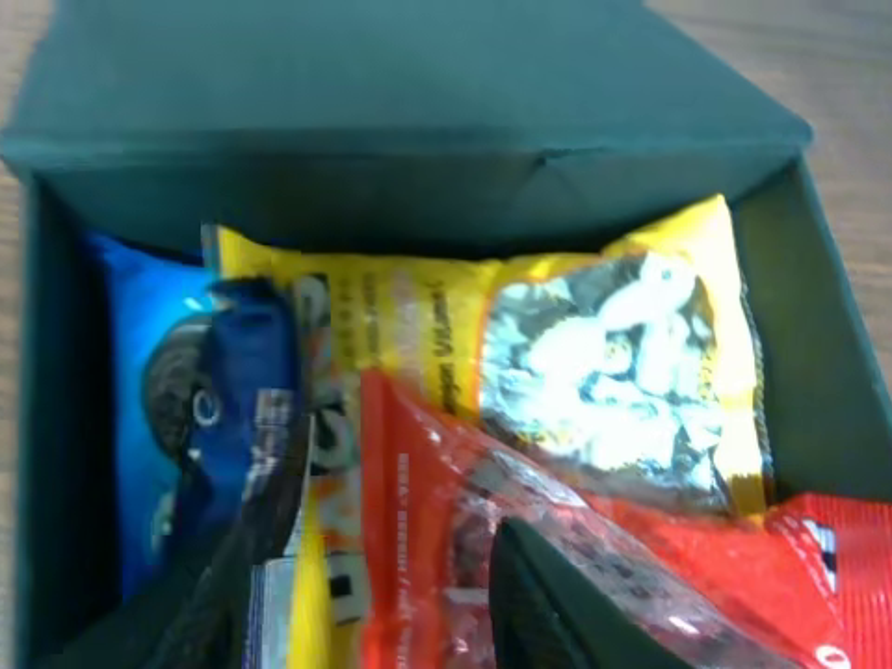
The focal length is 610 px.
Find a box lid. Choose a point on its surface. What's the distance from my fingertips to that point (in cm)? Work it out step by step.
Where the fingertips would meet: pixel (359, 548), depth ~ 9.5 cm
Box lid: pixel (164, 77), depth ~ 14.5 cm
Ahead = object depth - fingertip depth = 14.5 - 9.5 = 5.0 cm
Right of the fingertips ~ -4.7 cm
Down from the fingertips ~ -9.6 cm
Distance = sqrt(ahead**2 + right**2 + down**2) = sqrt(5.0**2 + (-4.7)**2 + (-9.6)**2) = 11.8 cm
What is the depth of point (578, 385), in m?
0.156
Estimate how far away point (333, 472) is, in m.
0.136
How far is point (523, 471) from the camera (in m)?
0.137
